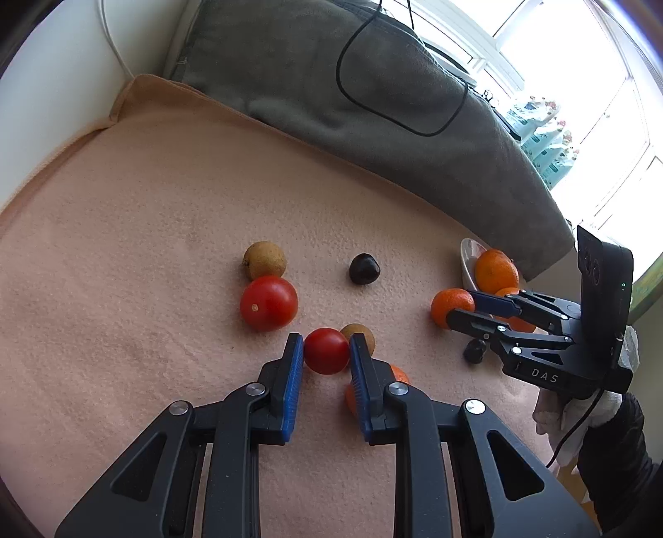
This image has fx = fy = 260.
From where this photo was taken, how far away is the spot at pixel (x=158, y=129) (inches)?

7.3

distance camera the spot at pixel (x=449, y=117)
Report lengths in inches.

9.7

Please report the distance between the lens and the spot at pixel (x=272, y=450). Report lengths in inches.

3.9

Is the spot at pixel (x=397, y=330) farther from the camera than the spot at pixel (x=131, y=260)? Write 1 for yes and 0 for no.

1

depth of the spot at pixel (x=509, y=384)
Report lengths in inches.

8.9

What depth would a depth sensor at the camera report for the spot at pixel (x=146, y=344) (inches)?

3.9

